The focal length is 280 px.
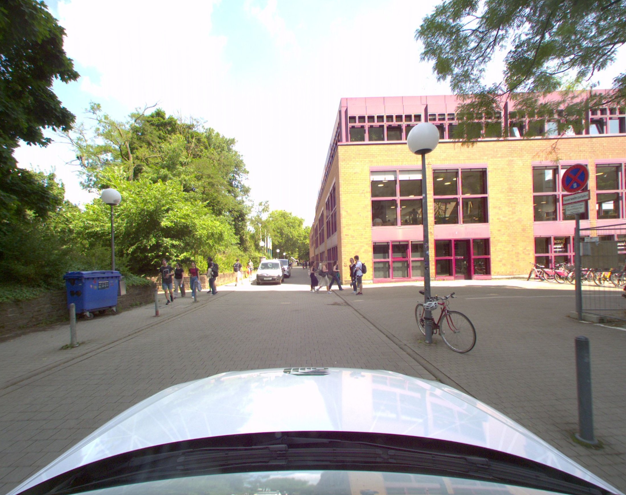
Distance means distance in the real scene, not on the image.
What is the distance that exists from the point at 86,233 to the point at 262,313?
15.4 m

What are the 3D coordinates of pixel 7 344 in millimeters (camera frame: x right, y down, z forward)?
(-5801, 1805, 4931)

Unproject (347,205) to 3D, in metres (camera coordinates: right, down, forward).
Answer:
(2.24, -2.72, 18.55)

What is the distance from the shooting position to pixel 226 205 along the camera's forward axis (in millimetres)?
25010

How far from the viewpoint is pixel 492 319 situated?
6661mm

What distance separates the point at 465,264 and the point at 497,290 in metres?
8.72

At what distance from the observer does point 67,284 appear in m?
7.41

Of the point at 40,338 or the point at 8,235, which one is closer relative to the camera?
the point at 40,338

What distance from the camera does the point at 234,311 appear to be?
853cm

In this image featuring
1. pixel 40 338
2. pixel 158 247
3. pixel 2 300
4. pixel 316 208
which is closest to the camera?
pixel 40 338

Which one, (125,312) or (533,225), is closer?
(125,312)

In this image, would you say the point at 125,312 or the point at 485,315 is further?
the point at 125,312

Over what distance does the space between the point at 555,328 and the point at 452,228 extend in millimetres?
14139

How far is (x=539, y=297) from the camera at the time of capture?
33.0 feet

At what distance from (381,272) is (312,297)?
25.3 ft

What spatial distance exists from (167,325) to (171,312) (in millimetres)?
1402

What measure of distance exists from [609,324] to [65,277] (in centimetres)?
1299

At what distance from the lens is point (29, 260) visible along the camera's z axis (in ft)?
22.1

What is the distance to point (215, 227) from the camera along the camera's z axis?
59.3 feet

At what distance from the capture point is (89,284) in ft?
24.4

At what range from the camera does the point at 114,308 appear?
27.0ft

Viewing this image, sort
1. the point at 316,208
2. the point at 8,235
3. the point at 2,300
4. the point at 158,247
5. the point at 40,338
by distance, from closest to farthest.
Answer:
the point at 40,338 < the point at 2,300 < the point at 8,235 < the point at 158,247 < the point at 316,208

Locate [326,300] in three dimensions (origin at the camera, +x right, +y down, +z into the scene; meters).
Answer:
(0.52, 2.14, 11.29)
